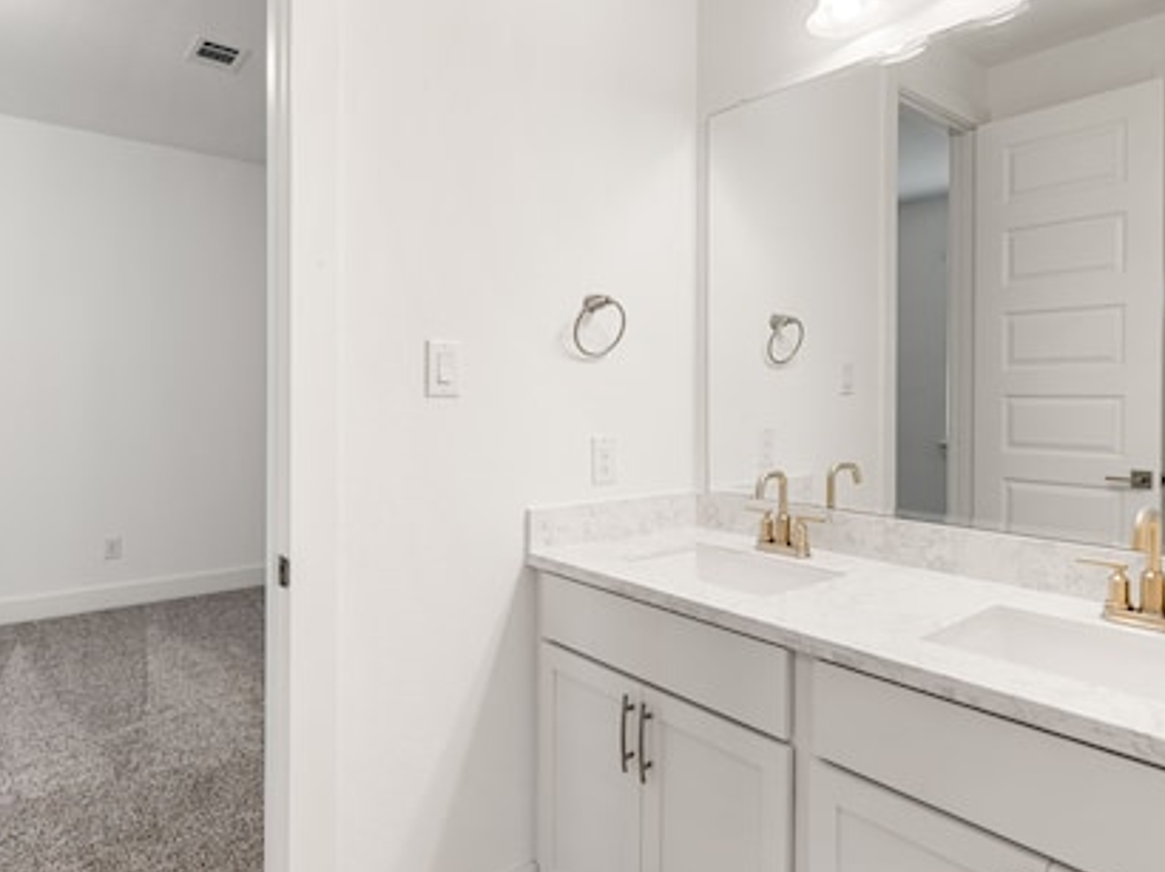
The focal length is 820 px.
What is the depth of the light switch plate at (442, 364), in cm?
168.9
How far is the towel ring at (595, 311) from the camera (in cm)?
194.1
